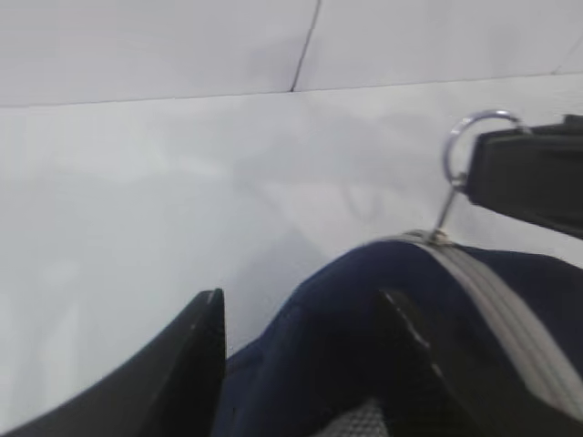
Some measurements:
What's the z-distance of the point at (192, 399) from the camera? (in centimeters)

8.7

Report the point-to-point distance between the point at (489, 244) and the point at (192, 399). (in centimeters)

41.5

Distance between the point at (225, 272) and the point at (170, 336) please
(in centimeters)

26.5

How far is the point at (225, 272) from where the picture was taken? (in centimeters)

35.3

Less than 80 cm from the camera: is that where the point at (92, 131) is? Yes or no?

Yes

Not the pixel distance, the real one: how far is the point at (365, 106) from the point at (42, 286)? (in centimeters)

36.3

